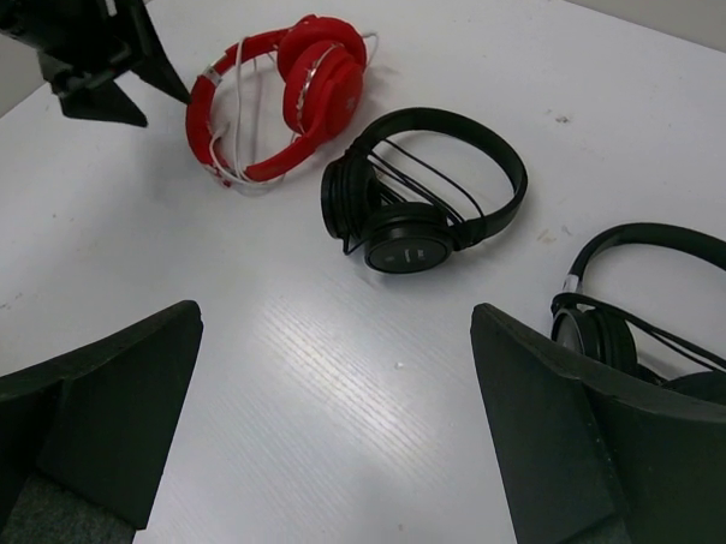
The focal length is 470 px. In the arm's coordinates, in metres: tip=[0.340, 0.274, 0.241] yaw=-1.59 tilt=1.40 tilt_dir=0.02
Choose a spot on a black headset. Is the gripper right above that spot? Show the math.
Black headset: at (409, 237)
Where the gripper would land: (407, 431)
Gap right in the image ≈ 0.015 m
Gap up in the image ≈ 0.127 m
Image right, in the arm's axes = (cos(yaw), sin(yaw)) = (cos(-1.59), sin(-1.59)) = (-0.019, -1.000)
Image up, in the arm's axes = (-sin(yaw), cos(yaw)) = (1.000, -0.019)
Move = gap right × image right + gap up × image up = 0.015 × (-0.019, -1.000) + 0.127 × (1.000, -0.019) = (0.127, -0.017) m
New position = tip + move = (0.340, 0.274) + (0.127, -0.017) = (0.467, 0.257) m
Length of the move = √(0.127² + (-0.017)²) = 0.128 m
Lined up (within 0.02 m)? 0.128 ≥ 0.02, so no
